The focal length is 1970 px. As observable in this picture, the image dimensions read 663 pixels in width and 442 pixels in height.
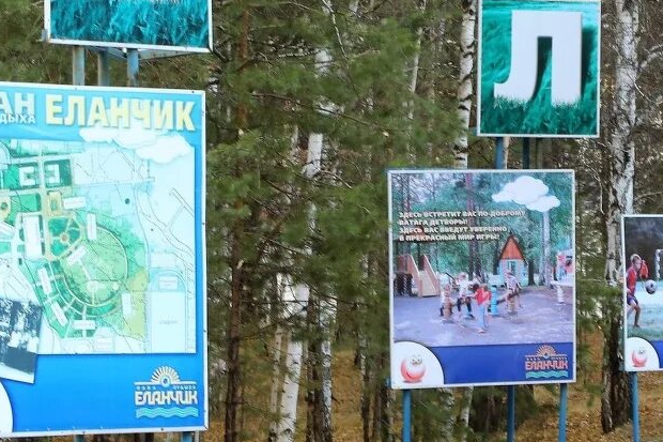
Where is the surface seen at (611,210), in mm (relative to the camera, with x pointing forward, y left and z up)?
(26991, -3861, 146)

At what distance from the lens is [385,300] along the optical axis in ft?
57.9

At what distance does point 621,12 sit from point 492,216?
990 centimetres

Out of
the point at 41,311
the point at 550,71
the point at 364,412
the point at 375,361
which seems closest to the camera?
the point at 41,311

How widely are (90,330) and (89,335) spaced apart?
29 mm

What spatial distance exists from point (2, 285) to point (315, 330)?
7129 millimetres

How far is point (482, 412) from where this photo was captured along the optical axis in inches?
1186

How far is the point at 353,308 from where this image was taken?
58.4ft

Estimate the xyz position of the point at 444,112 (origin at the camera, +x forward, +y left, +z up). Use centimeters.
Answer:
(1766, -102, 97)

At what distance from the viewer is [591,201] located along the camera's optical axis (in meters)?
34.9

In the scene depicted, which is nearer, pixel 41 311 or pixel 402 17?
pixel 41 311

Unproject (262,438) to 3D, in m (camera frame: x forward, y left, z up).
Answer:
(32.91, 1.14, -3.61)

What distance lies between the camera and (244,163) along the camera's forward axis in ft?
52.0

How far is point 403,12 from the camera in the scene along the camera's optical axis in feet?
71.9

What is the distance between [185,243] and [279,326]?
6354mm

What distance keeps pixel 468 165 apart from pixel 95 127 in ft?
52.9

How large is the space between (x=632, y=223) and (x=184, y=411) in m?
11.6

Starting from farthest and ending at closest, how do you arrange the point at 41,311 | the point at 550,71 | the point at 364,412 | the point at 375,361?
the point at 364,412 → the point at 375,361 → the point at 550,71 → the point at 41,311

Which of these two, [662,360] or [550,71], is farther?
[662,360]

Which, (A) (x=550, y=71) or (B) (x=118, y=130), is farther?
(A) (x=550, y=71)

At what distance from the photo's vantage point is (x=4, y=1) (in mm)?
14779

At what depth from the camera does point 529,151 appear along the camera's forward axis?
1765cm

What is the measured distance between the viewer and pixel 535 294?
16.9 metres
